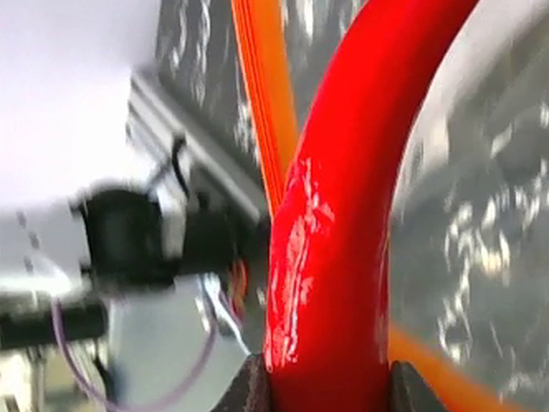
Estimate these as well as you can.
Is pixel x=233, y=136 less than 1200 millimeters away from where the picture was taken? -> yes
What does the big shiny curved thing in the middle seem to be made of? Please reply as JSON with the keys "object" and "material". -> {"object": "curved red object", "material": "glossy plastic, by the look of it"}
Which one is farther, camera-wise: pixel x=543, y=397 or pixel x=134, y=177? Use a full sentence. -> When pixel x=543, y=397 and pixel x=134, y=177 are compared by camera distance, the farther is pixel x=134, y=177.
What is the depth value of pixel x=9, y=25, in mm? Use a full sentence. -> From the viewpoint of this photo, pixel x=9, y=25 is 732 millimeters away.
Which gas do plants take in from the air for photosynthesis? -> Carbon dioxide
In terms of depth, which comes first from the camera: pixel x=181, y=166 or the chili at pixel x=341, y=196? Use a full sentence. -> Measured from the camera, the closer of pixel x=181, y=166 and the chili at pixel x=341, y=196 is the chili at pixel x=341, y=196.
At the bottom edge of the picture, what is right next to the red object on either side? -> Dark gripper tips are next to the red object on both sides.
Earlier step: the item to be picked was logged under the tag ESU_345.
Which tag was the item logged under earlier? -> ESU_345
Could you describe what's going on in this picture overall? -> A shiny, curved red object that looks like a chili pepper is held up close to the camera, with dark gripper tips at the bottom edge. Behind it are an orange strip and a grey surface with bright, streaky reflections. On the left, blurry black equipment and a purple cable can be seen.
